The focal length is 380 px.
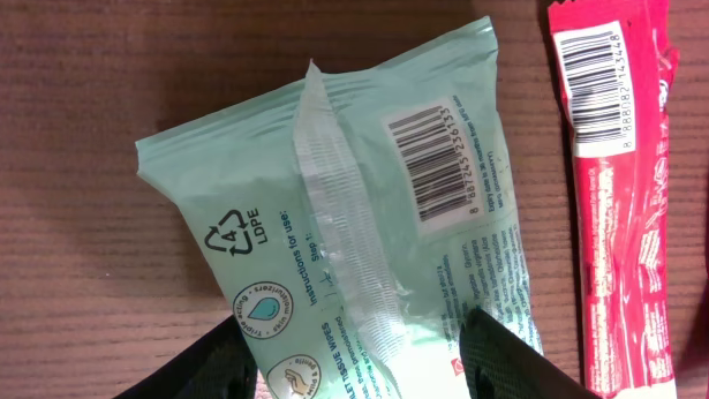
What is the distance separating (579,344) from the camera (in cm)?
12.5

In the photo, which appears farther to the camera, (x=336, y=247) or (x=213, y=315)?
(x=213, y=315)

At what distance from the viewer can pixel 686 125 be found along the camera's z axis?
111 mm

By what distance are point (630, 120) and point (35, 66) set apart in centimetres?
14.4

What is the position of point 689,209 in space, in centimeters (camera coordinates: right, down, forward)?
(10.8, 0.3, 11.8)

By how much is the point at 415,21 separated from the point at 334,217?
0.054m

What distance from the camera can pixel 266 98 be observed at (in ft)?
0.297

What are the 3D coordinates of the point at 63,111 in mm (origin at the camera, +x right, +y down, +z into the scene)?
(-69, -21, 88)

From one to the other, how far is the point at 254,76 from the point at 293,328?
2.37 inches

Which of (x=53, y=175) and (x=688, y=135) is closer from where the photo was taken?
(x=53, y=175)

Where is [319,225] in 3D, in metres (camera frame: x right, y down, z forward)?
(-0.008, 0.006, 0.083)

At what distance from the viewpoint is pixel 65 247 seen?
9.6cm

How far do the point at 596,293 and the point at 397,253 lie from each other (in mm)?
69

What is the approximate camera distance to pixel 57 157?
0.091m

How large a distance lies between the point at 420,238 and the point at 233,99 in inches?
2.24

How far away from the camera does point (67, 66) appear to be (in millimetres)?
86

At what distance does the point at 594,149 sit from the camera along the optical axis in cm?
9.7

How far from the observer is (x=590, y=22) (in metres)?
0.091

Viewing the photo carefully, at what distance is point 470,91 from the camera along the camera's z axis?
0.301 ft

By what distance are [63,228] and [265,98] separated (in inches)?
2.42

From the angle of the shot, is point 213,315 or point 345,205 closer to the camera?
point 345,205
